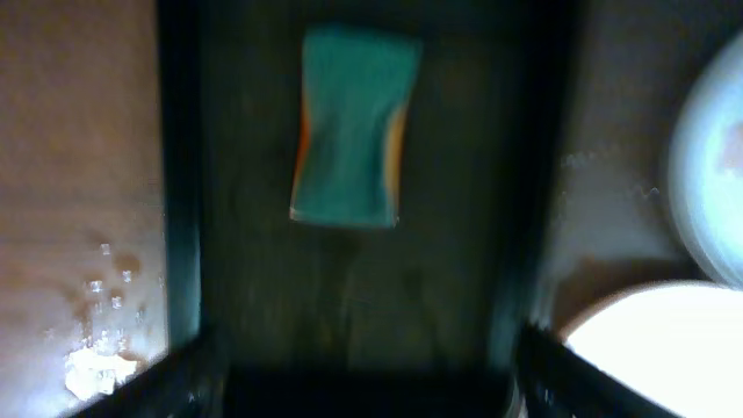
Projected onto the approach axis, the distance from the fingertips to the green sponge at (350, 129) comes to 5 inches.
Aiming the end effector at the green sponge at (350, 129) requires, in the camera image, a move up.
